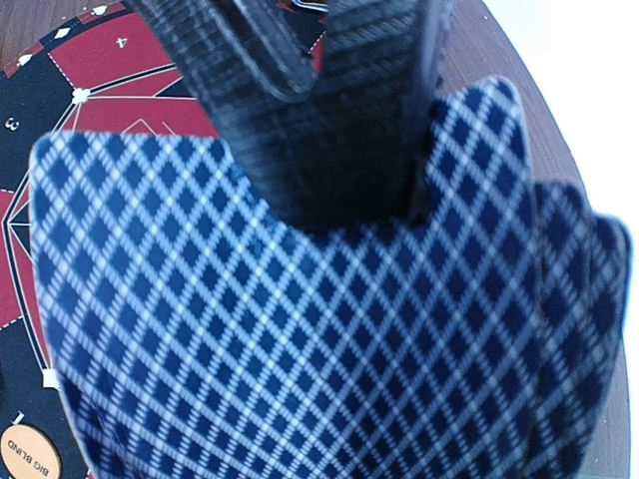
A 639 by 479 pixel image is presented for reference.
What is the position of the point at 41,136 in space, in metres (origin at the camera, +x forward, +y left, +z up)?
(0.184, 0.211, 0.075)

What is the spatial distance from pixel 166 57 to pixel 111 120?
2.82 inches

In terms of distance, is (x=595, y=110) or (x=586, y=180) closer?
(x=595, y=110)

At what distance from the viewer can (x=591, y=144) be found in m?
0.372

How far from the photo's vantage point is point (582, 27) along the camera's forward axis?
32.1cm

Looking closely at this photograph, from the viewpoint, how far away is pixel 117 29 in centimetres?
22.2

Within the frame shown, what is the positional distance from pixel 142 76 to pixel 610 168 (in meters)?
0.563

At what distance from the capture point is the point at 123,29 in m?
0.224

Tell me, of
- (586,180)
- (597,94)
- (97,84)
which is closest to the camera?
(97,84)

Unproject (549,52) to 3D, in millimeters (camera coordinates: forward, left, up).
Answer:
(385, -344, 281)

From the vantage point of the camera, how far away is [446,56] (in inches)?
13.73

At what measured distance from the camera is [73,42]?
0.676 feet

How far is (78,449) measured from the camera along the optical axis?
0.486ft

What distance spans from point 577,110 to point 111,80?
566 millimetres

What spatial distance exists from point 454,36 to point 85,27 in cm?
42.3

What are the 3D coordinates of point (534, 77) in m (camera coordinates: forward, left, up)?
(0.421, -0.330, 0.250)

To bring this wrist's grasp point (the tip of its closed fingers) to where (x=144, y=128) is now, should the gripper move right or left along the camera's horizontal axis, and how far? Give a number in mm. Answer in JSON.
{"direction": "left", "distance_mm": 132}

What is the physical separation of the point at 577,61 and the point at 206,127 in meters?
0.500

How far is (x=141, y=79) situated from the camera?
22.0 cm

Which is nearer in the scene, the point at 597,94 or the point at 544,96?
the point at 597,94

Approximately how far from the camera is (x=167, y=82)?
0.744 feet

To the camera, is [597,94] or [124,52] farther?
[597,94]

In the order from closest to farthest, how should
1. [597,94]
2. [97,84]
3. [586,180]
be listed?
[97,84] < [597,94] < [586,180]

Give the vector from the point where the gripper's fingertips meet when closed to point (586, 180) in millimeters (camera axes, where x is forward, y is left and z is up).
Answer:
(300, -385, 138)

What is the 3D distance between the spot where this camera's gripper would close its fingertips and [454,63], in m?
0.399

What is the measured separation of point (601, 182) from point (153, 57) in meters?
0.562
